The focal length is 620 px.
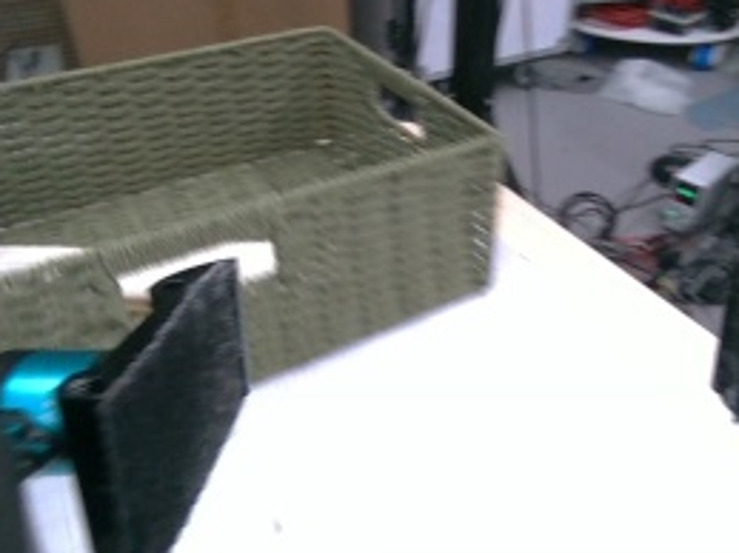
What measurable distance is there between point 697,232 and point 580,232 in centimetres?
30.4

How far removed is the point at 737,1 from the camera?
259.7 centimetres

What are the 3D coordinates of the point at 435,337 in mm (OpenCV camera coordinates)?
(44, 40, 408)

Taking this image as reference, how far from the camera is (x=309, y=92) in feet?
1.874

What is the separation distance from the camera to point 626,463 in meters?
0.324

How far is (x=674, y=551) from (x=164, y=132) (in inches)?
18.62

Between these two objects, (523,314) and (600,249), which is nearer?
(523,314)

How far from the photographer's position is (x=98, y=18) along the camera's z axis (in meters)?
1.717

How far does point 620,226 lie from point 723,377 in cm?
167.2

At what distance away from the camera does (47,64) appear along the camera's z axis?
2.198m

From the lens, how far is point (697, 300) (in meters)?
1.379

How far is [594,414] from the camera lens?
13.82 inches

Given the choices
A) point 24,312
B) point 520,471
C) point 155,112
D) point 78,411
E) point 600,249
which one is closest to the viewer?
point 78,411

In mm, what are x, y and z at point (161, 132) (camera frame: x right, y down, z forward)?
(-173, -120, 529)

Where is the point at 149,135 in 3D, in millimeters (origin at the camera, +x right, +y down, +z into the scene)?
(-181, -117, 526)

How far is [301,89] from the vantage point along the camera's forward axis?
0.567 meters

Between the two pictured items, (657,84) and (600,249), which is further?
(657,84)

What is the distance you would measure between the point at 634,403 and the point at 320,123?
0.381 meters

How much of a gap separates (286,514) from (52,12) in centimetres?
238.3

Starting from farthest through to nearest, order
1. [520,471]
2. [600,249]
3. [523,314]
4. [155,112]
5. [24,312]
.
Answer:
[600,249]
[155,112]
[523,314]
[520,471]
[24,312]

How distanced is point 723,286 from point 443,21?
127.6 cm

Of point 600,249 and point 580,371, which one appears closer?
point 580,371

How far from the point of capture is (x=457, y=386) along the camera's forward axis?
37.4 cm
